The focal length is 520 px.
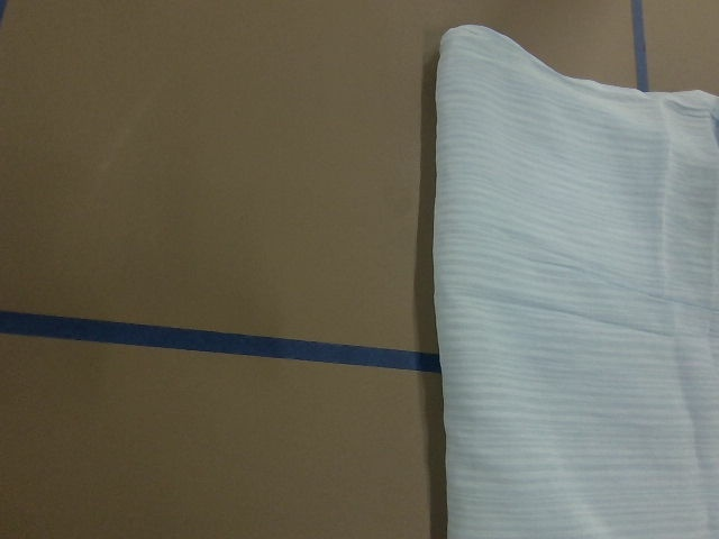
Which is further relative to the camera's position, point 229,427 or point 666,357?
point 666,357

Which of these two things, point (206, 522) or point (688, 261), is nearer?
point (206, 522)

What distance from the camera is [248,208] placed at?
0.880 ft

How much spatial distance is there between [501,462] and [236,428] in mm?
133

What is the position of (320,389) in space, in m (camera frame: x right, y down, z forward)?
(-0.019, 0.058, 0.258)

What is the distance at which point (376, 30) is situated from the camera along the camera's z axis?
1.028 ft

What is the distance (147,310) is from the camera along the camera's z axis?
0.805ft

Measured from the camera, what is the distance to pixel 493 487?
262 mm

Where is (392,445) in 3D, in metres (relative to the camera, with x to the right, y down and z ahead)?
(0.016, 0.087, 0.262)

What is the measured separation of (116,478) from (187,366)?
2.18 inches

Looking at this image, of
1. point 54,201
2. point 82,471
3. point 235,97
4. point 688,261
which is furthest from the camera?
point 688,261

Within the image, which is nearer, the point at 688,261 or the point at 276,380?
the point at 276,380

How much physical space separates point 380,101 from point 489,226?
96 millimetres

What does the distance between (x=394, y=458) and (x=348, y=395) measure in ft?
0.128

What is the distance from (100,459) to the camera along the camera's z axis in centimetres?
22.7

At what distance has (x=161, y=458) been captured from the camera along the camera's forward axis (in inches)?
9.19

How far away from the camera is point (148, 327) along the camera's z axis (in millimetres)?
244

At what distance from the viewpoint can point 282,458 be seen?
24.7 cm

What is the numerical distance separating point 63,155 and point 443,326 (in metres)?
0.206

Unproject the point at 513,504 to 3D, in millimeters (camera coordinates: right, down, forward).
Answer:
(78, 117, 263)

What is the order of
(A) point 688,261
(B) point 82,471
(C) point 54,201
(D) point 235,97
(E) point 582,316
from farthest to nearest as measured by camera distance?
(A) point 688,261 > (E) point 582,316 > (D) point 235,97 > (C) point 54,201 > (B) point 82,471

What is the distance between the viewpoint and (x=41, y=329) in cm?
23.2

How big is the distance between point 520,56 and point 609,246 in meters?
0.130
